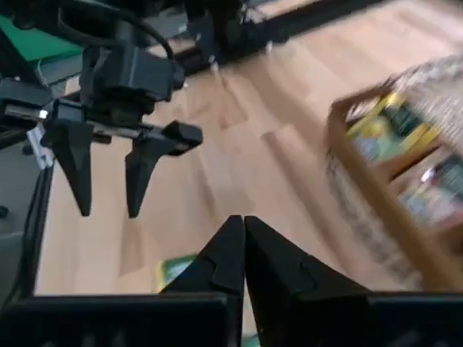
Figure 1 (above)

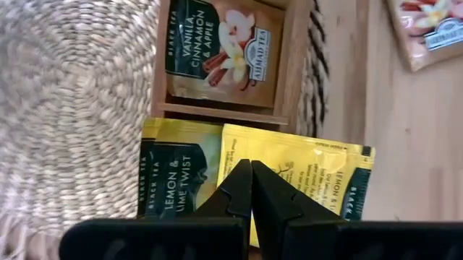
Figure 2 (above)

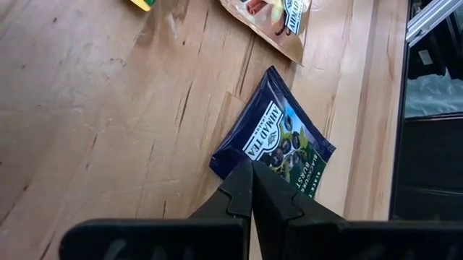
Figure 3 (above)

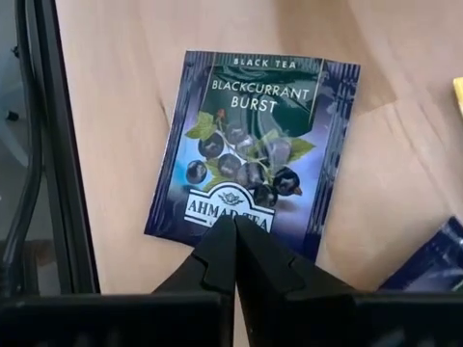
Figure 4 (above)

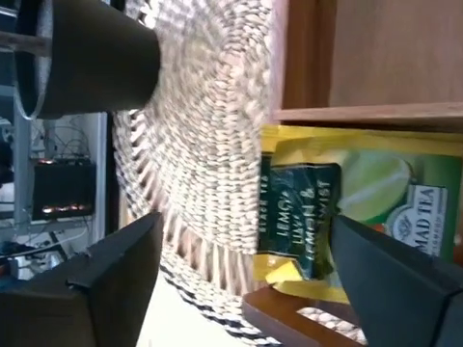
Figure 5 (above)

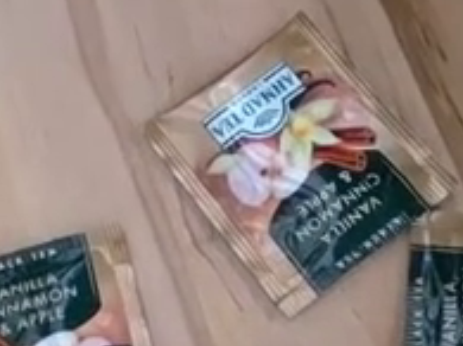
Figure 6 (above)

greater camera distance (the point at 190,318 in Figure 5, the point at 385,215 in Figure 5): The point at 190,318 in Figure 5.
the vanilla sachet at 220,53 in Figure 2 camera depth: 134 millimetres.
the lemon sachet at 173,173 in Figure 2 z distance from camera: 119 millimetres.
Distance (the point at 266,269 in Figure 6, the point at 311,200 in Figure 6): 25 millimetres.
